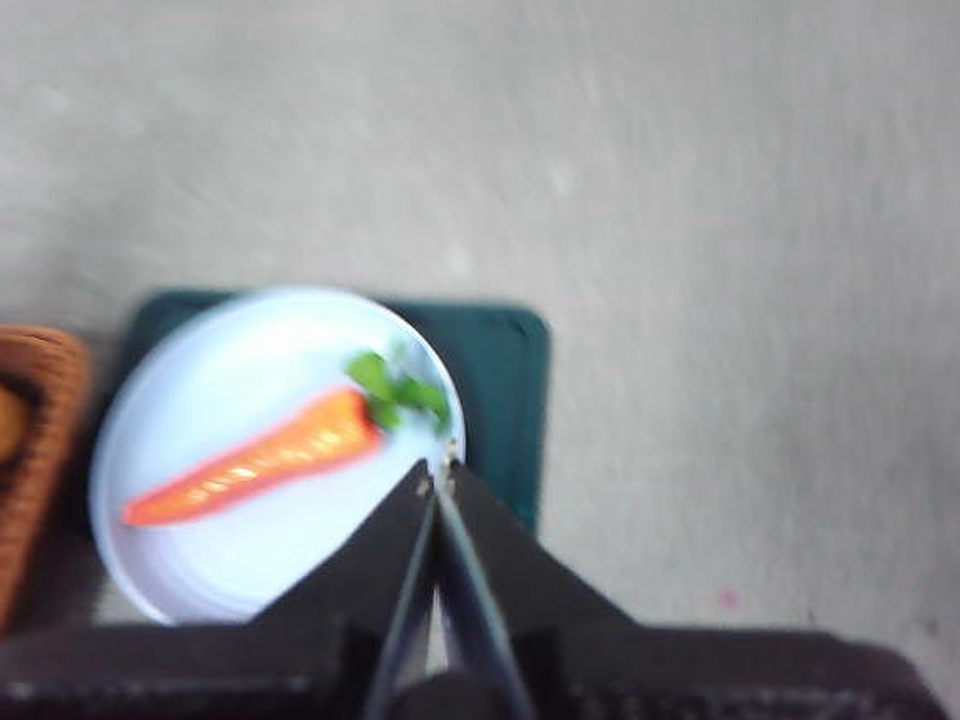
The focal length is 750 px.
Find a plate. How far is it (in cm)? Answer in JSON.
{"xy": [240, 369], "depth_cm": 44.6}
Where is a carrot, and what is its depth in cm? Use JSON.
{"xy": [332, 434], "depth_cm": 39.0}
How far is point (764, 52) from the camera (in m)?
0.533
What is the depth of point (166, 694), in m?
0.053
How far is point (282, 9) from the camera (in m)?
0.621
